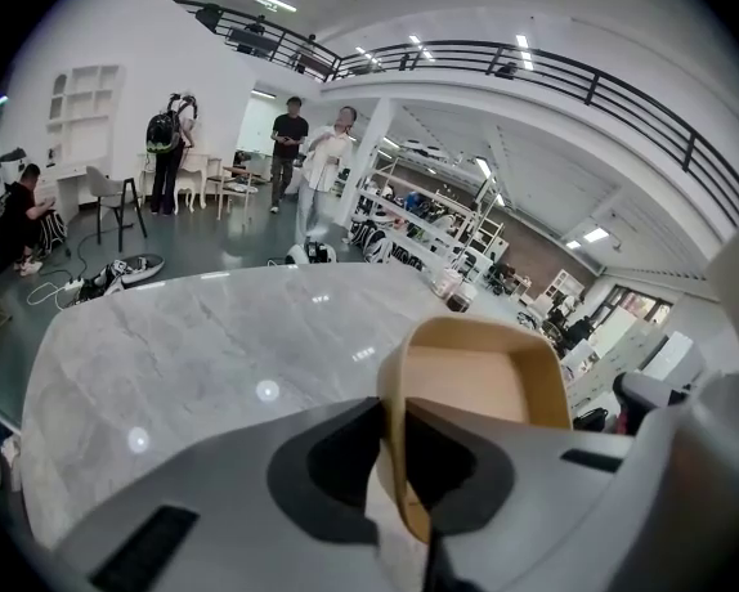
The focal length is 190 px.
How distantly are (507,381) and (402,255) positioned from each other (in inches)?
126.47

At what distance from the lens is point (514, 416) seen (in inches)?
5.02

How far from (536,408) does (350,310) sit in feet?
1.295

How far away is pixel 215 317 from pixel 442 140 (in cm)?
499.8

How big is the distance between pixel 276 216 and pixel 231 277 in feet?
9.387

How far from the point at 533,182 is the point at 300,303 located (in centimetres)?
458.3

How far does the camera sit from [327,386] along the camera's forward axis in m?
0.289

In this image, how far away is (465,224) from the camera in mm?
2012

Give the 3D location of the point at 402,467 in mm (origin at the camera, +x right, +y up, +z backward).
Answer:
(15, -84, -75)

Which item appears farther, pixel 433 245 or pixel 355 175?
pixel 433 245

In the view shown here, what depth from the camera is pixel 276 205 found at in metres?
3.006

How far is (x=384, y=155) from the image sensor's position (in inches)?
155.52

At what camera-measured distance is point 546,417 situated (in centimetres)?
11.6

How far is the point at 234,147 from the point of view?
216.5 centimetres

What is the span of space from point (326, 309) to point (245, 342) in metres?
0.185

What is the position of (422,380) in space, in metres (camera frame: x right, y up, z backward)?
(0.038, -0.061, -0.131)

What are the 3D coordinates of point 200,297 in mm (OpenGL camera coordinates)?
(-330, -1, -317)

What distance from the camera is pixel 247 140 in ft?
10.136

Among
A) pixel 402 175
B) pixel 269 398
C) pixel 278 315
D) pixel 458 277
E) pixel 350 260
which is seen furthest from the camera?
pixel 402 175

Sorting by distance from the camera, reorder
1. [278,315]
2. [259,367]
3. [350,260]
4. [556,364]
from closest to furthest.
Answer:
[556,364], [259,367], [278,315], [350,260]

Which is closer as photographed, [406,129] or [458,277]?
[458,277]

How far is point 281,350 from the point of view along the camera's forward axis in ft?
1.011

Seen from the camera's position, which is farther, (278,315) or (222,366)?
(278,315)
